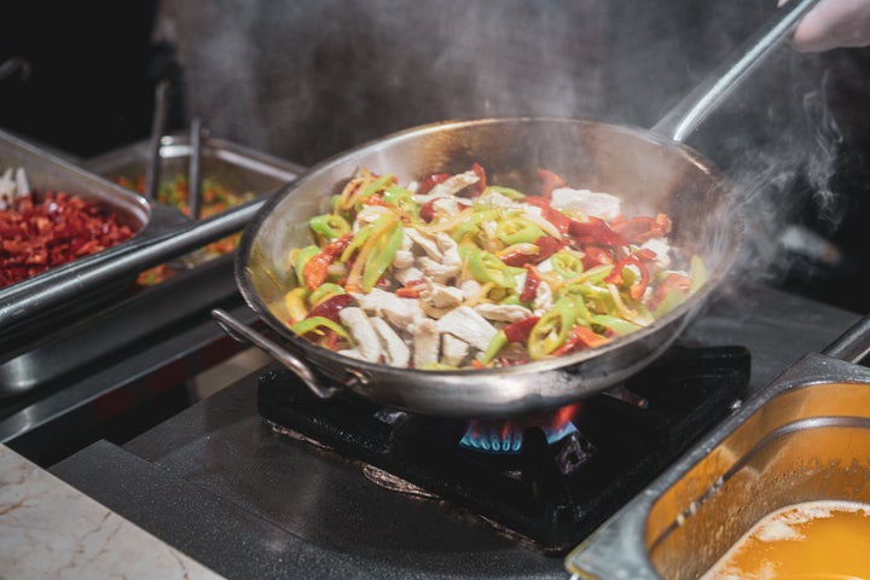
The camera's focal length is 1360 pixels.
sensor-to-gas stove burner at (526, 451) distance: 80.4 centimeters.
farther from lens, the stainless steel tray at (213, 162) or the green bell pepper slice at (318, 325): The stainless steel tray.
